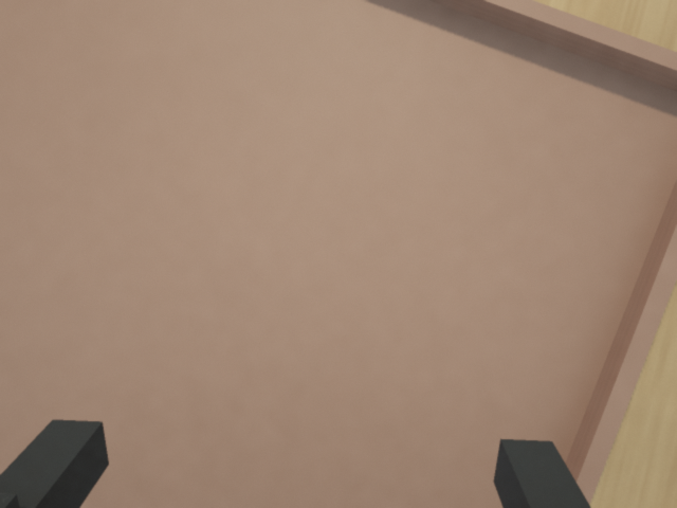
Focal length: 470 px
Where along the depth axis is the spot at 41,189, counting from the camera?
0.168m
Check whether the distance from the camera to the tray at 328,242 is below 0.1m. True or false?
false
distance camera the spot at 405,467
0.151m
Let me know the depth of the spot at 419,189.
0.160m
What's the distance to the spot at 638,253 from the camera position?
0.153m
Could you estimate how far the spot at 319,228 is from the camera?
0.160m
How far into the scene is the spot at 160,225, counting from the camera?
0.164m
Can you tell how far the spot at 209,410 is from the camera?
0.157m
